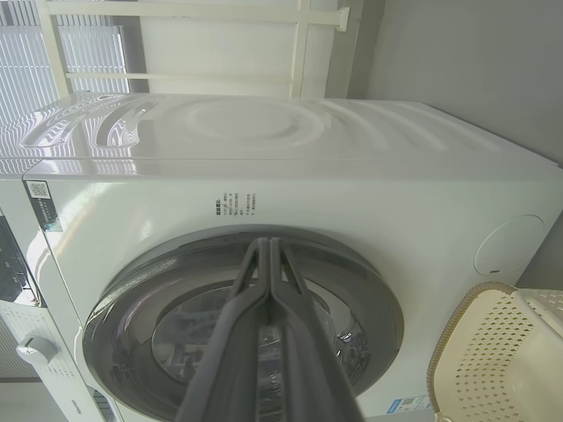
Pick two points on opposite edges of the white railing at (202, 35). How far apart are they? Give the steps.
Actual size ~ 94.6 cm
Edges: (42, 35), (306, 35)
Size in pixels = 306 - 42 = 264 px
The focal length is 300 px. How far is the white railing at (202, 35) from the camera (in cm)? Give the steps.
Depth = focal length * actual size / size in pixels = 300 * 94.6 / 264 = 107.5 cm
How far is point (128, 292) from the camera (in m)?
0.396
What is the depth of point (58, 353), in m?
0.496
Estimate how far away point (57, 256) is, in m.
0.394
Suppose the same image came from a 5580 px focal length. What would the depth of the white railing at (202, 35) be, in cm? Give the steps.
Depth = focal length * actual size / size in pixels = 5580 * 94.6 / 264 = 1999.5 cm
